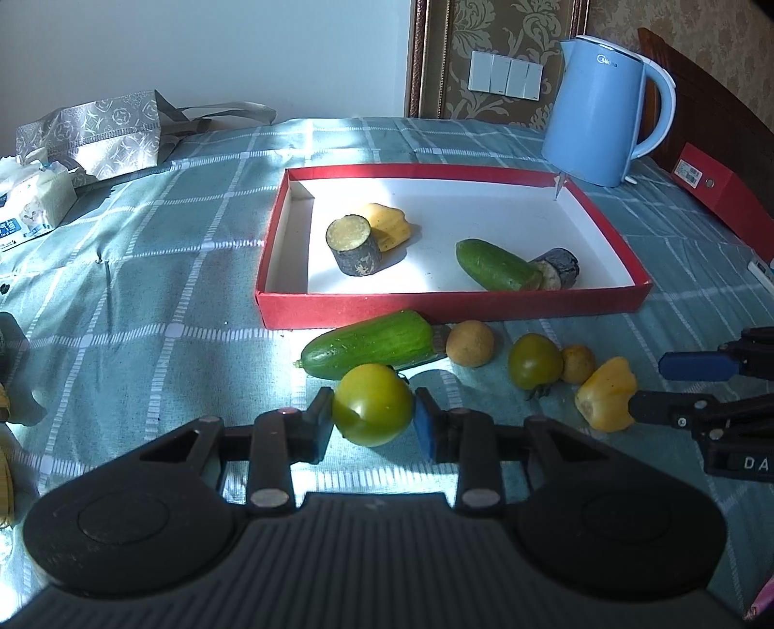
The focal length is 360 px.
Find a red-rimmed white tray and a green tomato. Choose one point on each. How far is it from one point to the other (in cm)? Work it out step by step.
Red-rimmed white tray: pixel (509, 208), depth ≈ 35.6 cm
Green tomato: pixel (372, 400), depth ≈ 13.2 cm
Offset in the image plane ≈ 20.0 cm
Depth offset = 35.6 - 13.2 = 22.4 cm
Distance = sqrt(offset in the image plane^2 + depth offset^2) = sqrt(20.0^2 + 22.4^2) = 30.0 cm
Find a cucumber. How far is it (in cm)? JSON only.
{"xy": [490, 265], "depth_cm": 25.1}
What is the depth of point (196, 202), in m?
0.360
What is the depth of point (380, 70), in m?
0.602
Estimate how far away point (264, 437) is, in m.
0.085
